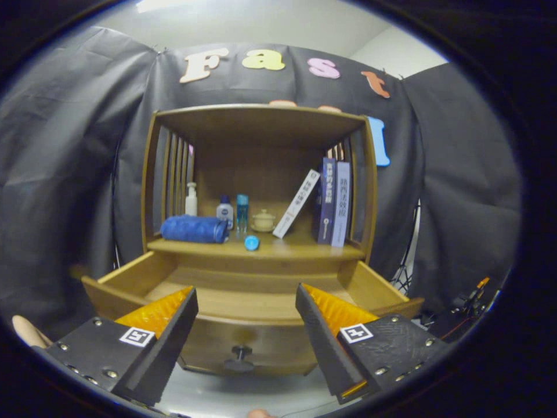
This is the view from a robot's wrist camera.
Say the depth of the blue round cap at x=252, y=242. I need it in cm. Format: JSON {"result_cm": 40.6}
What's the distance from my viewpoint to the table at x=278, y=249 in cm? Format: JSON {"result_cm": 43.5}
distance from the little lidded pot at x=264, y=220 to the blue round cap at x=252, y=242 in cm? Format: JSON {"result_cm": 22.0}
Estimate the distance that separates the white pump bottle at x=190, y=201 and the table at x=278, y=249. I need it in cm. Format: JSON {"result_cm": 37.1}
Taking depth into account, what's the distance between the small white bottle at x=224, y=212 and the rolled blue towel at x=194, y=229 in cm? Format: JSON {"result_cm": 21.9}
